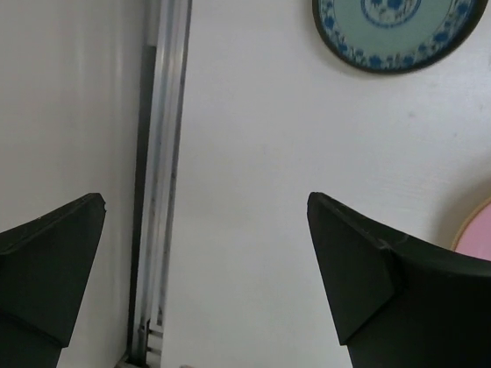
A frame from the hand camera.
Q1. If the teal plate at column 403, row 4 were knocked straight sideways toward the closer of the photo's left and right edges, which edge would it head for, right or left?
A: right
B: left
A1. A

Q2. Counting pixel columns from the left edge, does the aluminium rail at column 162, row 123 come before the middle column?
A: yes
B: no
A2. A

